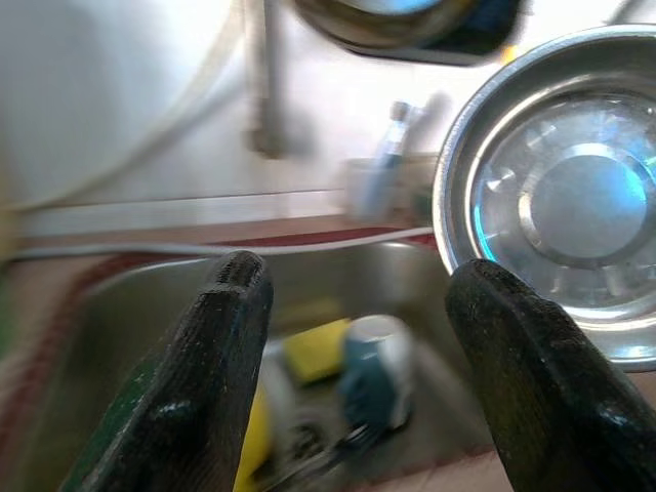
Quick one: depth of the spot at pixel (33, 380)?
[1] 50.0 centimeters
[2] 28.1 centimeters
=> [2]
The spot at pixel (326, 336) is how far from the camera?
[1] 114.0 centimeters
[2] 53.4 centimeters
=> [2]
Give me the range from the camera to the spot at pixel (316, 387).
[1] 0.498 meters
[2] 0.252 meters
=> [1]
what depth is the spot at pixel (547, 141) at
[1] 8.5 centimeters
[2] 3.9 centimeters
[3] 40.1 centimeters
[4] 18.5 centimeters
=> [4]
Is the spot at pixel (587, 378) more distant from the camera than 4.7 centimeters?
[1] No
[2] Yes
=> [2]
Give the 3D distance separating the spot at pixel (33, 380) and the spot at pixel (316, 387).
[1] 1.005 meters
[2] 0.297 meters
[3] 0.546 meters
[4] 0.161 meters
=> [2]
